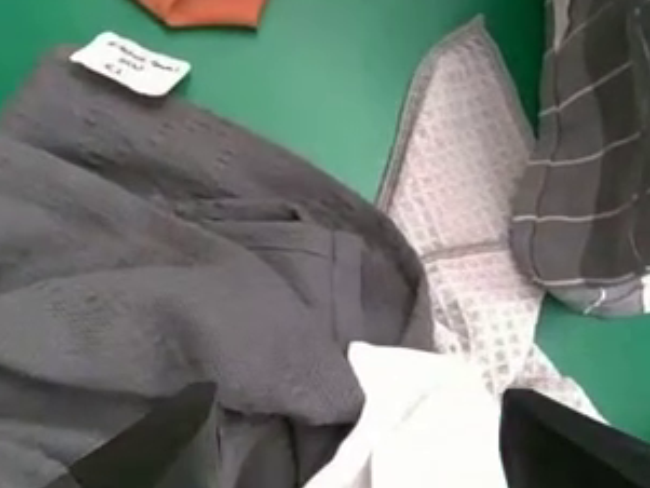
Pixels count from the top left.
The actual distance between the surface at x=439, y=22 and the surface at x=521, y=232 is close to 12.2 centimeters.
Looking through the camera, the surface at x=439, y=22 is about 37.8 centimeters away.
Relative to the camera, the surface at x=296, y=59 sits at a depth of 36.5 centimeters.
